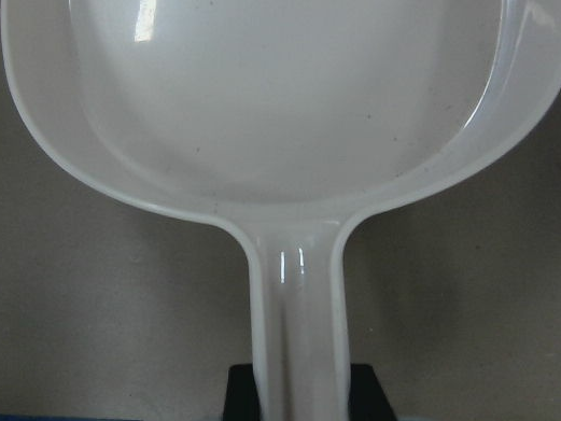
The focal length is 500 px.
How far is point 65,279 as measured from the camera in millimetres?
244

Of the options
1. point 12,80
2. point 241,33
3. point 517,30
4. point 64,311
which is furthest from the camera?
point 64,311

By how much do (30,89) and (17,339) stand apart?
130mm

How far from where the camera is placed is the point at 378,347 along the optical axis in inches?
9.24

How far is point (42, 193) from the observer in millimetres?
246

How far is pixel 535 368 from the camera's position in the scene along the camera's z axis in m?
0.231

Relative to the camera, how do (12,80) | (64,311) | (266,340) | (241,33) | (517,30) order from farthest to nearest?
(64,311)
(241,33)
(517,30)
(12,80)
(266,340)

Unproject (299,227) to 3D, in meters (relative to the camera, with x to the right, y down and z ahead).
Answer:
(0.006, 0.006, 0.161)

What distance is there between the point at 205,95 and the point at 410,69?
89 millimetres

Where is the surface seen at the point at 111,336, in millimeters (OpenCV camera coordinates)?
(-83, 62, 241)

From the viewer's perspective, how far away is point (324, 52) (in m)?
0.220

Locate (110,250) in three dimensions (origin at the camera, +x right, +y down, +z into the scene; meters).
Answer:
(-0.083, 0.020, 0.243)

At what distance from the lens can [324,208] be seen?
180 millimetres

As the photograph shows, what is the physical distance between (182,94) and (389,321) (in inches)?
5.53

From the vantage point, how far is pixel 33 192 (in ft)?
0.807

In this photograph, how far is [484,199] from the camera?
0.771 ft

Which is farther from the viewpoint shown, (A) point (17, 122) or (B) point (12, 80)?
(A) point (17, 122)

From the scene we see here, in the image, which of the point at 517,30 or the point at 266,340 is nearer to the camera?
the point at 266,340

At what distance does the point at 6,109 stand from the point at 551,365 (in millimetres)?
289

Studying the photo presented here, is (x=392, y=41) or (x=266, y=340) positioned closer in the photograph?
(x=266, y=340)

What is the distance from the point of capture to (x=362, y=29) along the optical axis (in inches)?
8.64

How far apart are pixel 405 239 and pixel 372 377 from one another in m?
0.101

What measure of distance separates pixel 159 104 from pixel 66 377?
0.461ft
